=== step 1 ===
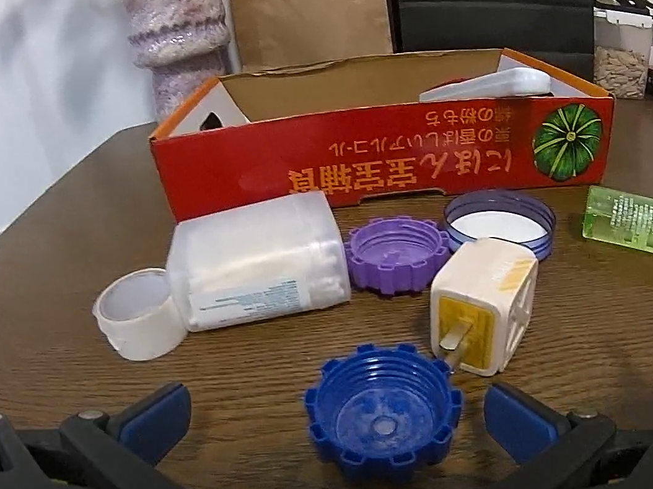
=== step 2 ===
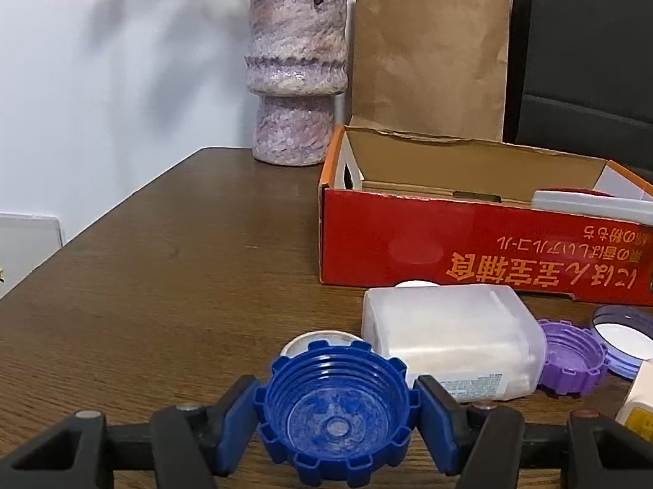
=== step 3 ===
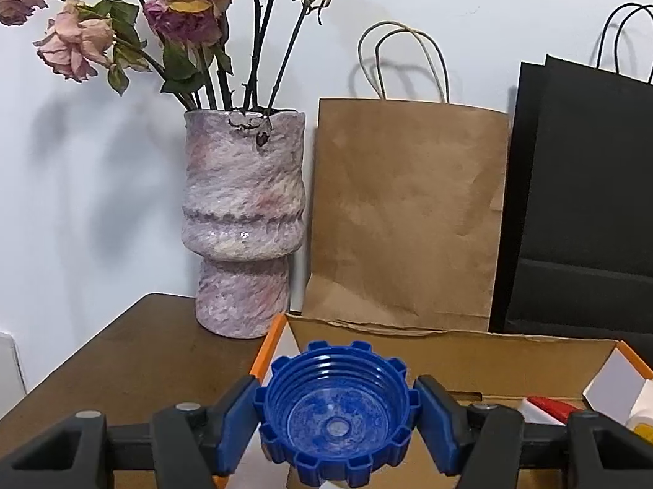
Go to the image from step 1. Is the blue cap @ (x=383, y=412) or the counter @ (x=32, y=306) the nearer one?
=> The blue cap is nearer the lens.
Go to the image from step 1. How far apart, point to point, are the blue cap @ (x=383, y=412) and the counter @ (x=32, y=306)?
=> approx 25.4 cm
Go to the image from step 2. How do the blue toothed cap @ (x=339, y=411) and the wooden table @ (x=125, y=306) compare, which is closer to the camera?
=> That would be the blue toothed cap.
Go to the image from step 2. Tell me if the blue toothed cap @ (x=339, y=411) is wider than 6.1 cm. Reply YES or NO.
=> NO
